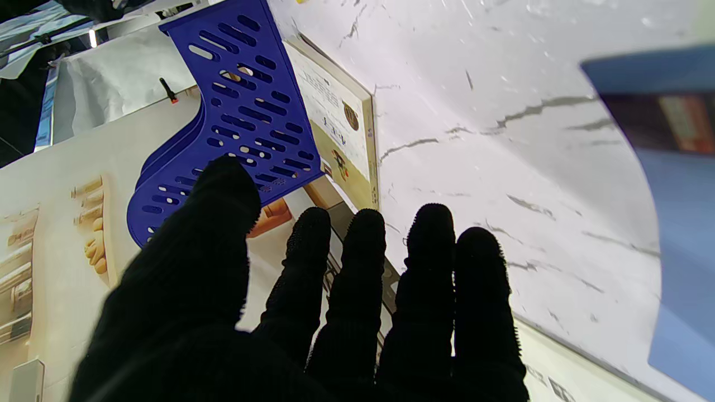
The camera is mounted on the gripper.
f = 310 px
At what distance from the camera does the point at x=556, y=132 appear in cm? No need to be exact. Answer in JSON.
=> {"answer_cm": 12}
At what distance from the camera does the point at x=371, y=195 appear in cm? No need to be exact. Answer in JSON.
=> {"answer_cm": 35}
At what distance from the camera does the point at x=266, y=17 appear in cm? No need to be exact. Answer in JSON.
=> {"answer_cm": 37}
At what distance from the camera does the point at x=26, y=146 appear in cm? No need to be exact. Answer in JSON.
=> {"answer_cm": 388}
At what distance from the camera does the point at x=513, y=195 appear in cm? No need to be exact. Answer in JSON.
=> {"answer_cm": 16}
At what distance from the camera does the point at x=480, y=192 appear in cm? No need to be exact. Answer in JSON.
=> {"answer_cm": 19}
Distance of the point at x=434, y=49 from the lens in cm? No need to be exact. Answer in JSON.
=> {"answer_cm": 16}
